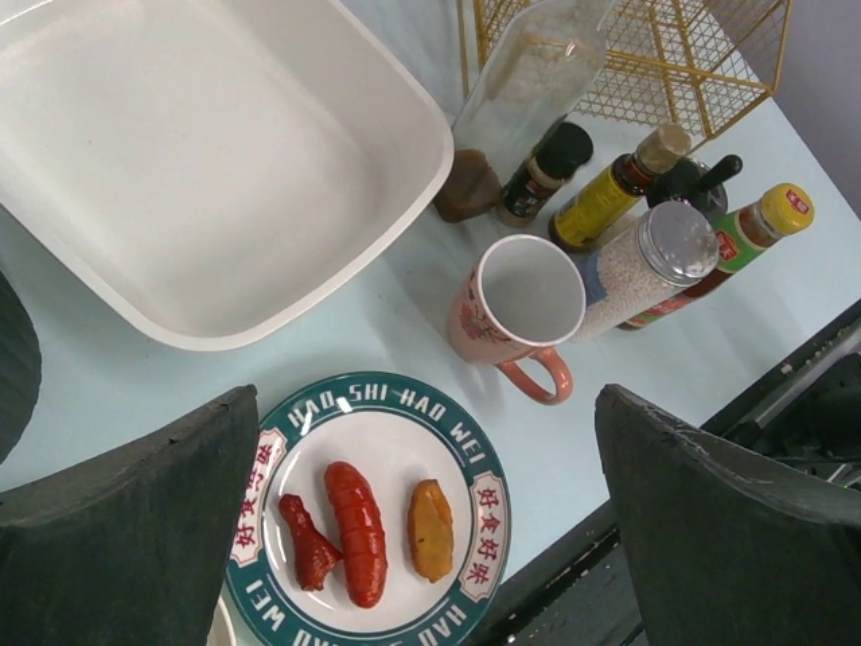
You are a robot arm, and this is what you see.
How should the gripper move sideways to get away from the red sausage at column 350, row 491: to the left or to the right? Right.
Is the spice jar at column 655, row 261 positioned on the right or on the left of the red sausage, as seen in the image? Right.
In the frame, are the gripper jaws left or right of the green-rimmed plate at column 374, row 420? Right.
